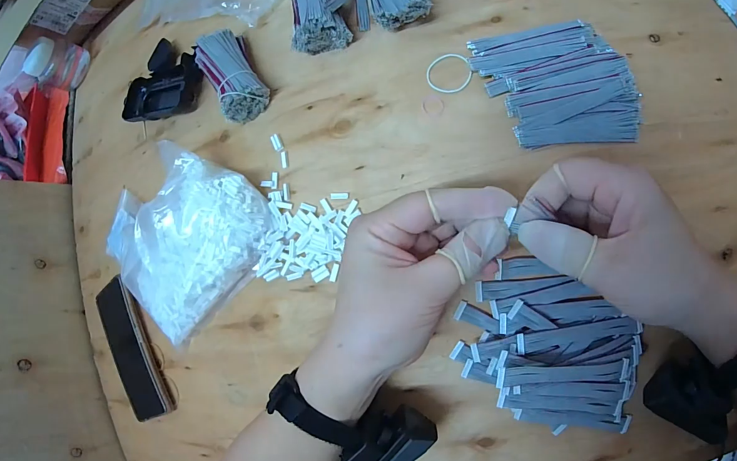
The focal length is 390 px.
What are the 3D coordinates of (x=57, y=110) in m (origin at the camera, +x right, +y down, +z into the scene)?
(-0.517, -0.217, 0.467)

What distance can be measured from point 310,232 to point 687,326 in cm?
25.3

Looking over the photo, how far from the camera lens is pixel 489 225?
18.3 centimetres

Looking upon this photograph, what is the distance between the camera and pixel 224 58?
0.292 meters

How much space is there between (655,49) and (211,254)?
1.235 feet

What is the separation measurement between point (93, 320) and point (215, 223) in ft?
1.039

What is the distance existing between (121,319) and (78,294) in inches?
5.87

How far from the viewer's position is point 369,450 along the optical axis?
0.206 meters

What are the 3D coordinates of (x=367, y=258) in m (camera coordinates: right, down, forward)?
(0.000, 0.014, 0.192)

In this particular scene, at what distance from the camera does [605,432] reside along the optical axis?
202mm

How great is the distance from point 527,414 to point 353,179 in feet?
0.680

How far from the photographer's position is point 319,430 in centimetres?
21.1

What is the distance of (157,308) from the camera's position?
303 millimetres

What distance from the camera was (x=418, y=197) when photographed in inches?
7.60

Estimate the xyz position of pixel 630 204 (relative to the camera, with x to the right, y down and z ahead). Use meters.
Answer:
(0.117, -0.014, 0.142)

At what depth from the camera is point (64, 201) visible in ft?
1.430

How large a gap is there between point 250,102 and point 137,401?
34.7 centimetres

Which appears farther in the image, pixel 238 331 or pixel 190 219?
pixel 238 331

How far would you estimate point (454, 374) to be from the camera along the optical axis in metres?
0.249
